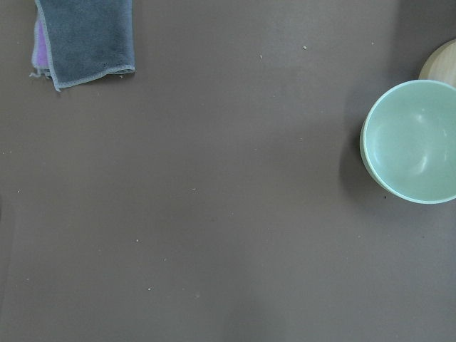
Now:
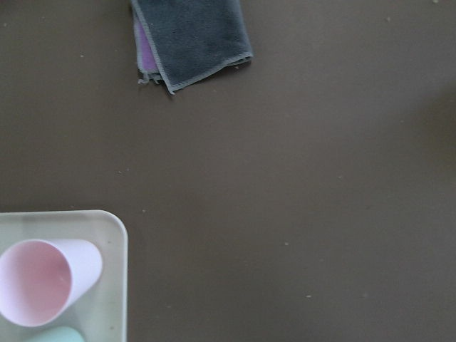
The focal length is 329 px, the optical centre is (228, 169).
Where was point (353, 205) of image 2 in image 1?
[199, 214]
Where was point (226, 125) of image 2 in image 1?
[103, 127]
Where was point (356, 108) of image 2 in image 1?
[218, 130]
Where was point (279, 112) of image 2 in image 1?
[151, 123]
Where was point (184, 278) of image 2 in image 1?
[44, 256]
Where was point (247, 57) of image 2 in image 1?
[128, 69]
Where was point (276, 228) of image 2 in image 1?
[130, 224]
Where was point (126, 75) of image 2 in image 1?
[22, 67]
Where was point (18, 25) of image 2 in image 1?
out of view
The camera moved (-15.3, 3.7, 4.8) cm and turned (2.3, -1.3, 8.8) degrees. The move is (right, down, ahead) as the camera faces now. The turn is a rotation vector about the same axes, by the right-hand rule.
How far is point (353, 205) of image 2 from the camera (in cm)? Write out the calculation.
Same point in image 1: (199, 214)
Lens distortion: small
Without the rotation = (199, 214) rotated by (-2.3, 1.3, -8.8) degrees = (215, 231)
Disparity in x = 215 - 353 = -138 px
Pixels from centre = 215 - 228 = -13 px
Depth = (focal length * move right - pixels from centre * move ahead) / disparity = (329 * (-15.3) - (-13) * 4.8) / (-138) = (-5033.7 - (-62.4)) / (-138) = -4971.3 / (-138) = 36.0 cm
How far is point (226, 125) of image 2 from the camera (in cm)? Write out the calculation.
Same point in image 1: (103, 127)
Lens distortion: small
Without the rotation = (103, 127) rotated by (-2.3, 1.3, -8.8) degrees = (108, 159)
Disparity in x = 108 - 226 = -118 px
Pixels from centre = 108 - 228 = -120 px
Depth = (focal length * move right - pixels from centre * move ahead) / disparity = (329 * (-15.3) - (-120) * 4.8) / (-118) = (-5033.7 - (-576)) / (-118) = -4457.7 / (-118) = 37.8 cm
